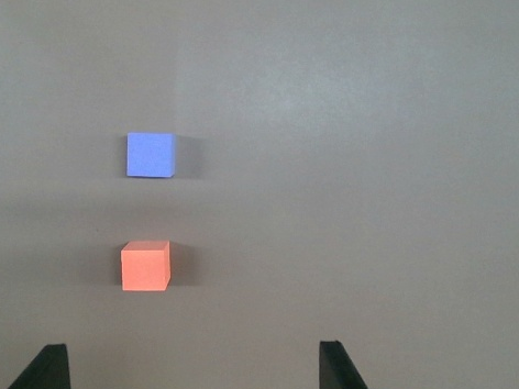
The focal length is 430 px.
To centre the blue block @ (150, 149) in view, should the wrist camera pan left or right? Format: JSON

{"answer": "left"}

Going from the top of the image toward the bottom, which do you get to later: the orange block @ (145, 258) or the blue block @ (150, 149)? Format: JSON

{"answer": "the orange block"}

